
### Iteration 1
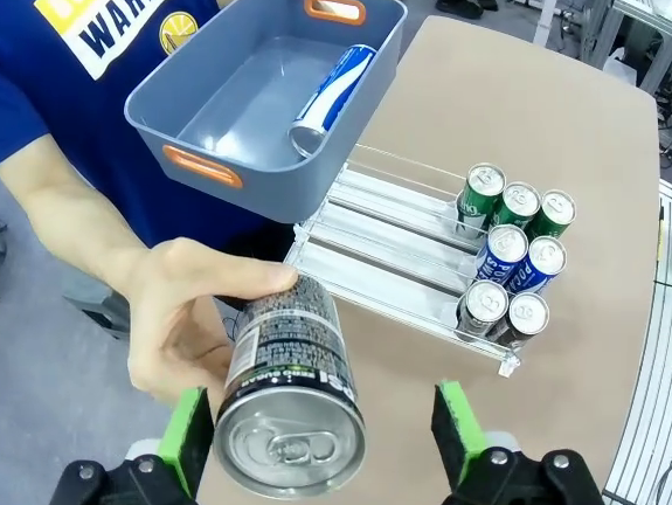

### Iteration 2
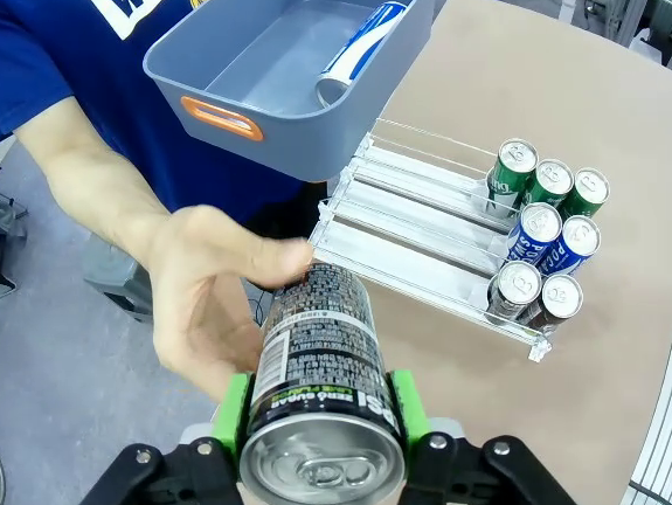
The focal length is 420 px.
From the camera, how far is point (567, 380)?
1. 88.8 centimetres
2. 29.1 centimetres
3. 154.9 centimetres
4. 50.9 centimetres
4. 50.9 centimetres
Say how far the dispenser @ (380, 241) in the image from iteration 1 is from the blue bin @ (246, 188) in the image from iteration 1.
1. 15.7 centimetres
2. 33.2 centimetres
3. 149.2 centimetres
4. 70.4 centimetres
2. 33.2 centimetres
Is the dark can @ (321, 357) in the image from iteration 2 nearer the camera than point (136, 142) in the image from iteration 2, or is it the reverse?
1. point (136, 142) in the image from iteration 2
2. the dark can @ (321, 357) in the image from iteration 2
2. the dark can @ (321, 357) in the image from iteration 2
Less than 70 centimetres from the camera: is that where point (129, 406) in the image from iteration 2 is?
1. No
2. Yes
1. No
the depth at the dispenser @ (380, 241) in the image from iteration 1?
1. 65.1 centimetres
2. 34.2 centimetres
1. 65.1 centimetres
